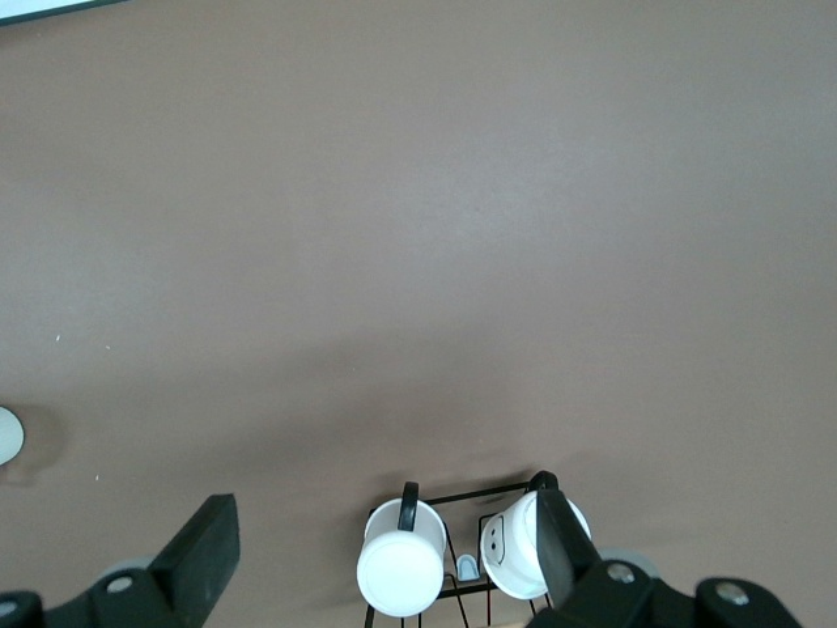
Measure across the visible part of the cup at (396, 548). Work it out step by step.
Physical span ≈ 8.2 cm
Endpoints: (363, 546), (442, 553)
Apparent span = √((442 - 363)² + (553 - 546)²) = 79 px
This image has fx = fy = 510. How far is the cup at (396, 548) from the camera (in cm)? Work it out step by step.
Depth = focal length × physical span / apparent span = 510 × 8.2 / 79 = 52.9 cm
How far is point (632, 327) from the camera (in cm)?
61.8
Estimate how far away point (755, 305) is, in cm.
61.3
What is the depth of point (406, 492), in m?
0.556
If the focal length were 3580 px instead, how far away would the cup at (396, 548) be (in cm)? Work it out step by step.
Depth = focal length × physical span / apparent span = 3580 × 8.2 / 79 = 371.6 cm
